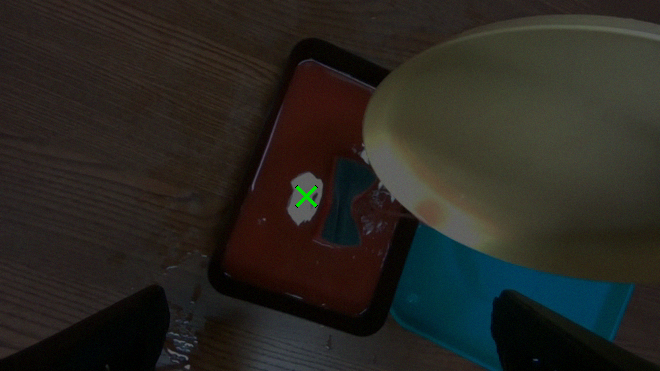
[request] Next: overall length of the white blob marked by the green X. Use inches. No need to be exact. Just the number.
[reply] 2
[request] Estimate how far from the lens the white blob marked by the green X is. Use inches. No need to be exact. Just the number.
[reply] 14
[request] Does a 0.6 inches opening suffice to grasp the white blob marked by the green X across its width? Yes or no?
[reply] No
